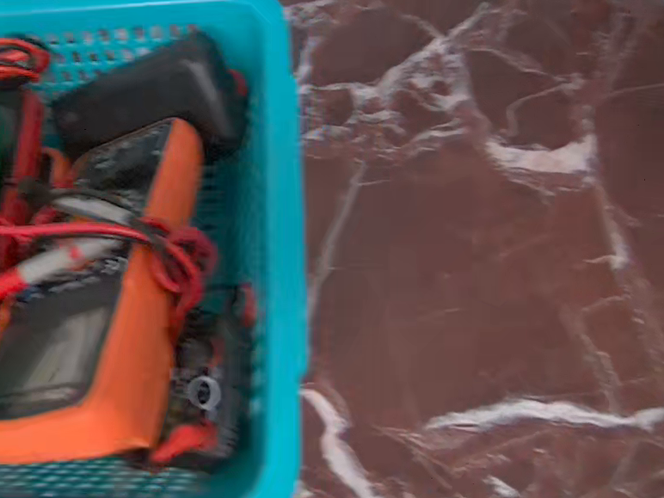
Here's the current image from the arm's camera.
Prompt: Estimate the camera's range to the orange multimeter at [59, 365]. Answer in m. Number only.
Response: 0.207

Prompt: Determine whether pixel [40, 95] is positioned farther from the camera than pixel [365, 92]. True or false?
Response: false

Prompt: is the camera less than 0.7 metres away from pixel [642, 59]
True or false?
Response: true

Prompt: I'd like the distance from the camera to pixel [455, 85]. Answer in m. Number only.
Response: 0.428

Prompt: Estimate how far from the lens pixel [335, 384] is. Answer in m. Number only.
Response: 0.350

